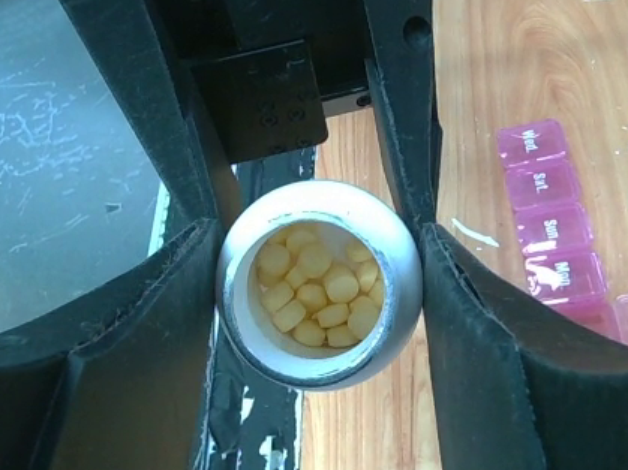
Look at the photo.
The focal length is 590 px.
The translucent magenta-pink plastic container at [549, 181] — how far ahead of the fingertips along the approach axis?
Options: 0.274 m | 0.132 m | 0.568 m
0.132 m
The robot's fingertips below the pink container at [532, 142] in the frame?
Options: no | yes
yes
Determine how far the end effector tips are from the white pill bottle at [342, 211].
0.019 m
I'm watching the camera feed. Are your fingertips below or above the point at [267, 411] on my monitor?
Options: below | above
above
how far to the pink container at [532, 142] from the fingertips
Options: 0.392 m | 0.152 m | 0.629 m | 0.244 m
0.244 m
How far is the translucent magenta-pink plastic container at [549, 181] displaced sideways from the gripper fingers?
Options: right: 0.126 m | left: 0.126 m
right: 0.126 m
